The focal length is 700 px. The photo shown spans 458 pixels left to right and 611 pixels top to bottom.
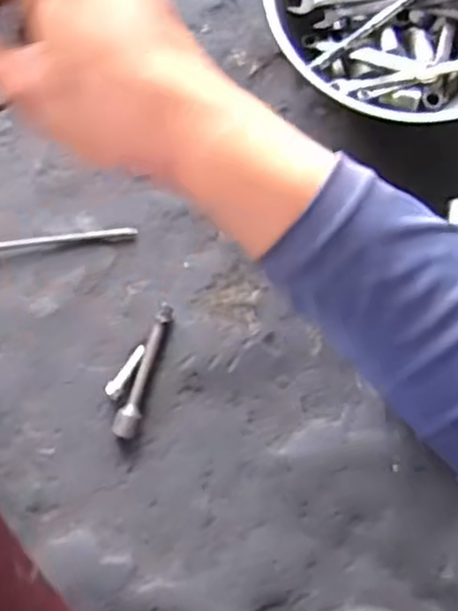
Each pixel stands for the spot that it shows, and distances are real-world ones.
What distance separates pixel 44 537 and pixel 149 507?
10.0cm

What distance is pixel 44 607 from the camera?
0.367 metres

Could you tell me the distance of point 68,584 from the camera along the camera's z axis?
2.029 ft

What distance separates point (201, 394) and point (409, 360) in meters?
0.383

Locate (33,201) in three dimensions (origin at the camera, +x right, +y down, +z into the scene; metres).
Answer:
(-0.197, -0.103, 0.682)

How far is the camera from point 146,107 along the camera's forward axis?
9.96 inches

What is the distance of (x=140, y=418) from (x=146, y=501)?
7.6cm

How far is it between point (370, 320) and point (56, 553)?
1.495 feet

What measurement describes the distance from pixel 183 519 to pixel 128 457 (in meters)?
0.075

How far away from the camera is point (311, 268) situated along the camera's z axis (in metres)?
0.282

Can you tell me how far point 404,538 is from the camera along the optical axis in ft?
2.150

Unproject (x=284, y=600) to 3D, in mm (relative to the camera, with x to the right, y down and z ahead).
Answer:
(47, 266, 638)

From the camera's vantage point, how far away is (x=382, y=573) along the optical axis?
652mm

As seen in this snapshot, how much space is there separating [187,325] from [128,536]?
203 mm

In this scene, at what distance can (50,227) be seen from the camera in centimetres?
67.8

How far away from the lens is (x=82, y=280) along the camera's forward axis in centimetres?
67.4

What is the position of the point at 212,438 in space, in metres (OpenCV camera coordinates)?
(-0.019, 0.125, 0.654)

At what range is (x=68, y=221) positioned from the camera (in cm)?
68.0
